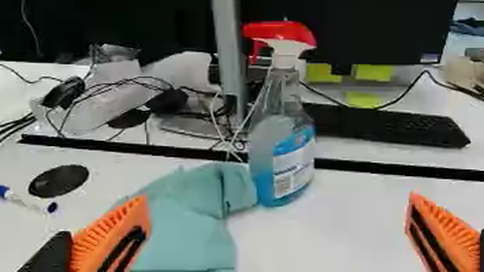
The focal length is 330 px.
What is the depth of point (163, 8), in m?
0.65
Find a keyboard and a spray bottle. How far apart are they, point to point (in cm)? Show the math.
Keyboard: at (335, 122), depth ≈ 68.6 cm
Spray bottle: at (280, 133), depth ≈ 44.7 cm
Difference in the image plane ≈ 12.2 cm
Depth difference = 68.6 - 44.7 = 23.9 cm
Total distance = √(difference in the image plane² + depth difference²) = √(12.2² + 23.9²) = 26.8 cm
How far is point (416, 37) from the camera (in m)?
0.63
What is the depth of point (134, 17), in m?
0.67
